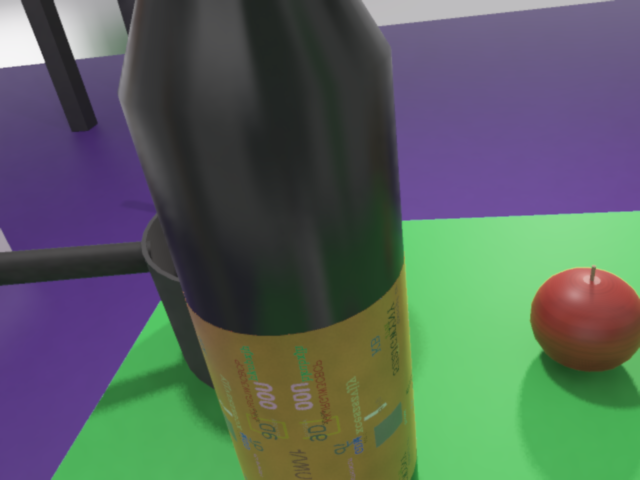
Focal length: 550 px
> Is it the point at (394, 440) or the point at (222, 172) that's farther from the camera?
point at (394, 440)
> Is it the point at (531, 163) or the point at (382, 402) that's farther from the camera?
point at (531, 163)
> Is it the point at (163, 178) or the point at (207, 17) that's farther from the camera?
point at (163, 178)
